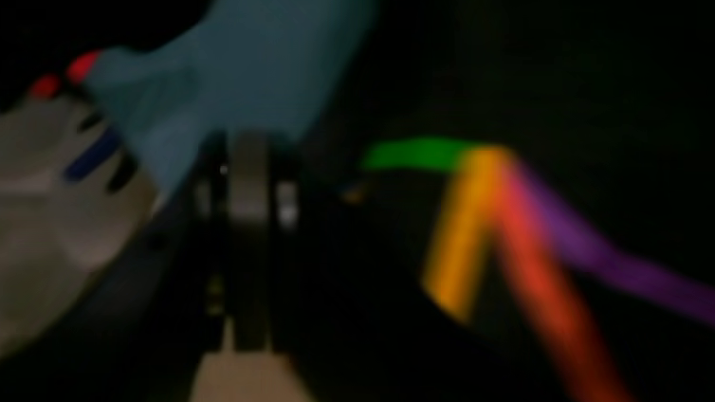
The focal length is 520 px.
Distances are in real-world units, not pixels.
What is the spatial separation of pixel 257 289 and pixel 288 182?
2.0 centimetres

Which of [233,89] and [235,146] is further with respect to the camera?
[233,89]

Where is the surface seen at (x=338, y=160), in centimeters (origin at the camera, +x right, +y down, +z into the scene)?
(-0.9, -1.7, 22.3)

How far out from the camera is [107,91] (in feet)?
1.369

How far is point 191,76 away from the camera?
0.328 metres

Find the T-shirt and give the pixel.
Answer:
(601, 38)

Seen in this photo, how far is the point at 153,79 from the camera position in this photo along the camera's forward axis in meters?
0.365

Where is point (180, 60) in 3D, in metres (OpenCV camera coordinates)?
(-0.122, -0.098, 0.343)

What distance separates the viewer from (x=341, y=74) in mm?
234

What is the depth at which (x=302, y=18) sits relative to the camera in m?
0.262

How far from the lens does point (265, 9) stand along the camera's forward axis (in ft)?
0.943

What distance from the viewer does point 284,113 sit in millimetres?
253

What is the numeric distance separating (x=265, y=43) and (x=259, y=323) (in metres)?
0.217

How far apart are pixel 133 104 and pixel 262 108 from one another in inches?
6.61

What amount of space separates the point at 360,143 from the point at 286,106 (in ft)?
0.178

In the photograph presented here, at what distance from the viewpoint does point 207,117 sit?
299 mm
